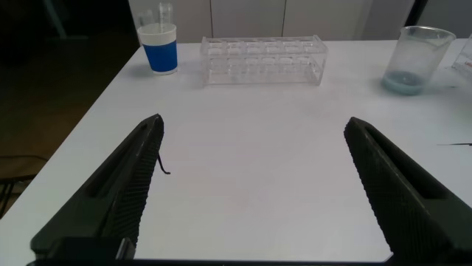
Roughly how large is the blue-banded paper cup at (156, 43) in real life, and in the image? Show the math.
Actual size: about 10.3 cm
Edge pixels: (156, 23), (158, 74)
Apparent size = sqrt((158 - 156)^2 + (74 - 23)^2) = 51 px
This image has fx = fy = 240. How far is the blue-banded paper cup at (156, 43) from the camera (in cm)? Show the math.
Depth = focal length * actual size / apparent size = 240 * 10.3 / 51 = 48.5 cm
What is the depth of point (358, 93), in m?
0.454
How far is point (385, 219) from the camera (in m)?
0.086
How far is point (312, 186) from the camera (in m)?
0.297
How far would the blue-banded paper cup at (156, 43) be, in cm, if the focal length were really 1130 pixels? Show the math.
Depth = focal length * actual size / apparent size = 1130 * 10.3 / 51 = 228.2 cm
